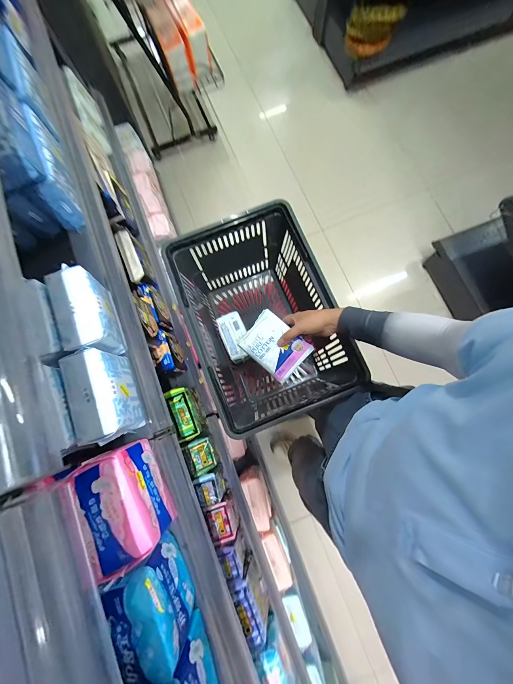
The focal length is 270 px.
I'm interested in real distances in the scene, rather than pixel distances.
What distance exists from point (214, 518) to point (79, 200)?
68.0 centimetres

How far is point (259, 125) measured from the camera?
151.8 centimetres

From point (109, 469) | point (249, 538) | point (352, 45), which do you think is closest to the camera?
point (109, 469)

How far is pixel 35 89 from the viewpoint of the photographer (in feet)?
1.47

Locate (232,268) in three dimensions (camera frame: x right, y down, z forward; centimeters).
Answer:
(-7.0, -21.5, 78.3)

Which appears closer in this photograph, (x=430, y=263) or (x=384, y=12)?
(x=430, y=263)

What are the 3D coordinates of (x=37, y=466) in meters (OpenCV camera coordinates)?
(-0.152, 0.086, 0.184)

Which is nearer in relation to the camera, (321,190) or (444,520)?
(444,520)

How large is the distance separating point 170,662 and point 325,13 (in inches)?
107.82

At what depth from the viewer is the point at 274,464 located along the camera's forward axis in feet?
3.72

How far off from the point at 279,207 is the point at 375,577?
2.101ft

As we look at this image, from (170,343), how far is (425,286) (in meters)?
1.17

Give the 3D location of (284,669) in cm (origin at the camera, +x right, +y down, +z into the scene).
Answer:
(5.5, 66.0, 53.6)

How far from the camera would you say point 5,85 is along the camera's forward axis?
1.263ft

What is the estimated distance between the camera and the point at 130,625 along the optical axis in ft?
0.91

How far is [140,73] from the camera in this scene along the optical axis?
5.186 ft

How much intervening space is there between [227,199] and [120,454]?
1.42m

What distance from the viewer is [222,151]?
4.663 ft

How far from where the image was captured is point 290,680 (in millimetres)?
539

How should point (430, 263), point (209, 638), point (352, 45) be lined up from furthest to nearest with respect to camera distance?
point (352, 45) > point (430, 263) > point (209, 638)

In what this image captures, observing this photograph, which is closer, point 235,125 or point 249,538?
point 249,538

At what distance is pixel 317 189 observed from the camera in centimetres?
171.2

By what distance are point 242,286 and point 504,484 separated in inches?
29.52
